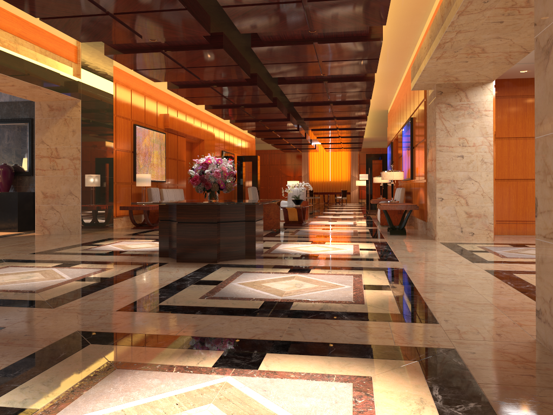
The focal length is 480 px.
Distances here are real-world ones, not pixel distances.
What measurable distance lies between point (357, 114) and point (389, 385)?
13.5 m

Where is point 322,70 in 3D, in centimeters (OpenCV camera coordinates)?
(94, -239, 970)

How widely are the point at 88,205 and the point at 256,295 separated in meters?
7.07

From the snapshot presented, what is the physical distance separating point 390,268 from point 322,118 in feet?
37.9

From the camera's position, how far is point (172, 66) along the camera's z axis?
921 centimetres

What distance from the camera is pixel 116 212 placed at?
1130 centimetres

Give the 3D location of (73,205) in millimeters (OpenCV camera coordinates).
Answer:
(-4140, 352, 9770)

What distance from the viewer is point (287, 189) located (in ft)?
40.4

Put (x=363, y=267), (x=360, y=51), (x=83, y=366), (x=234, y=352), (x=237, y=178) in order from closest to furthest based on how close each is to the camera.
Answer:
(x=83, y=366)
(x=234, y=352)
(x=363, y=267)
(x=360, y=51)
(x=237, y=178)

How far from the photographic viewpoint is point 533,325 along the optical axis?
314 centimetres

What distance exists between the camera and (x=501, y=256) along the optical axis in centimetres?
636

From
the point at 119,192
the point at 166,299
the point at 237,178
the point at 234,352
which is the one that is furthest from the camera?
the point at 237,178

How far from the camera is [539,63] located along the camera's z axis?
2.78m

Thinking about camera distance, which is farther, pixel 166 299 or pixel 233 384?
pixel 166 299

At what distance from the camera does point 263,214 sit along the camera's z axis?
10348mm

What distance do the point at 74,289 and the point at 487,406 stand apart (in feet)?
11.7

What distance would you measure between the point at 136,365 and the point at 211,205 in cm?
348

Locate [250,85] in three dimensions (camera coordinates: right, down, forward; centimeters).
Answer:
(-60, -235, 1098)

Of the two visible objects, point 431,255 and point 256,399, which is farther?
point 431,255

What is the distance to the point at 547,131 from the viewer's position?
2656 mm

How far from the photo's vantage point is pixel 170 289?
4.31 m

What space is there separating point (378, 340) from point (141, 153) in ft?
35.0

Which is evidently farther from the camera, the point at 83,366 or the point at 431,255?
the point at 431,255
